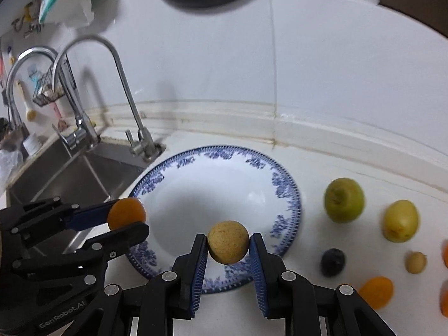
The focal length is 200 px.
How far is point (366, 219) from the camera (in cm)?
18.9
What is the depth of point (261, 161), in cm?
26.3
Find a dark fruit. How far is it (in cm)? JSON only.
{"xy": [333, 261], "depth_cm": 14.6}
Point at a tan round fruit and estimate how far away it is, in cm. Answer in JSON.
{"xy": [227, 238], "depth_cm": 10.7}
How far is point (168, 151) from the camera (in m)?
0.335
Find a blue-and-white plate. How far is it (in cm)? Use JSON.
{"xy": [199, 188], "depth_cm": 25.2}
